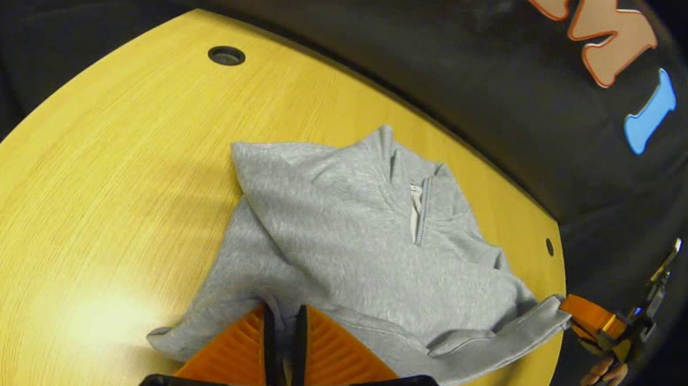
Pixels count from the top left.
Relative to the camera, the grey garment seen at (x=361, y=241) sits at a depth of 23.7cm.
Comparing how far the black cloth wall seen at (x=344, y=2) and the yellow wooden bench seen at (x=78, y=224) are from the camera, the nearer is the yellow wooden bench.
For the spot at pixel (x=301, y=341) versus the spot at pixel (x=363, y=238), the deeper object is the spot at pixel (x=363, y=238).
